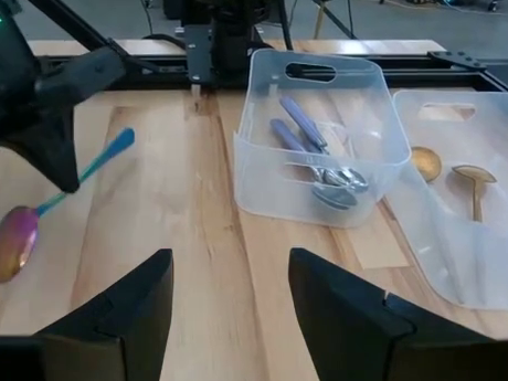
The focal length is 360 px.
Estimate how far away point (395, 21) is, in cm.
322.2
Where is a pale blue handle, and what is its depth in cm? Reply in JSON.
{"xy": [123, 141], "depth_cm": 40.2}
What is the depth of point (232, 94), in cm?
49.6
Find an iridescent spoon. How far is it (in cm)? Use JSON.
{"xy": [18, 230], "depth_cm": 29.2}
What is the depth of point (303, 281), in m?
0.095
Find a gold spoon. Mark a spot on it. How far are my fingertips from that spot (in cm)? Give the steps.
Where the fingertips would meet: at (236, 260), depth ≈ 10.9 cm
Gold spoon: at (424, 158), depth ≈ 37.0 cm
Ahead = object depth - fingertip depth = 37.0 - 10.9 = 26.1 cm
Right of the fingertips ≈ 22.2 cm
Down from the fingertips ≈ -6.2 cm
Distance = √(ahead² + right² + down²) = √(26.1² + 22.2² + (-6.2)²) = 34.8 cm
